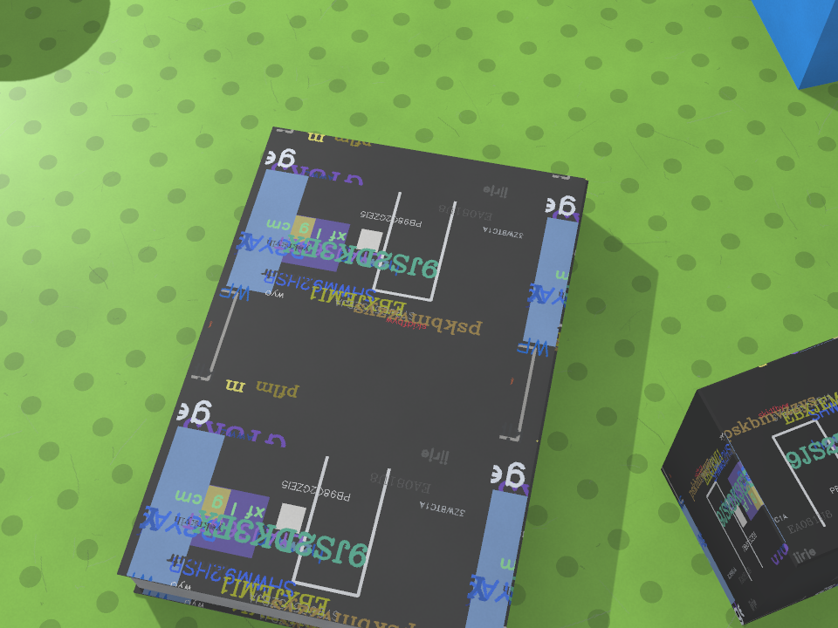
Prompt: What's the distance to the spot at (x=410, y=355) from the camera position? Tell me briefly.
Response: 43.5 cm from the camera.

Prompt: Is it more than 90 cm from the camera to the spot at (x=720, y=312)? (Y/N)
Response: N

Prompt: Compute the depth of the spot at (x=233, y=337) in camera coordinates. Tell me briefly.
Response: Approximately 44.0 cm.

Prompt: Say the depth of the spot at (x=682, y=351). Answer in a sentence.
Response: That's 46.1 cm.

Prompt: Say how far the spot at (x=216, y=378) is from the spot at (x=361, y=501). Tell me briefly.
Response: Somewhere around 7.4 cm.

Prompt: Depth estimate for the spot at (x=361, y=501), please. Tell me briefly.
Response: 40.8 cm.

